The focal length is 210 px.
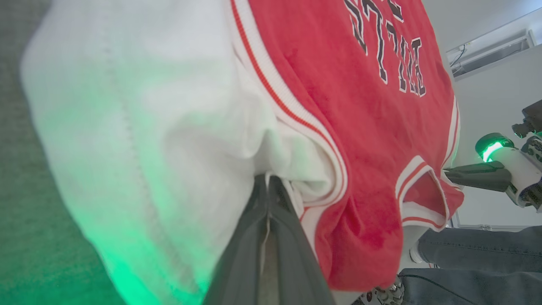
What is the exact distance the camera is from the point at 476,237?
580 millimetres

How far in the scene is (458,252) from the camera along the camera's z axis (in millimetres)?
595
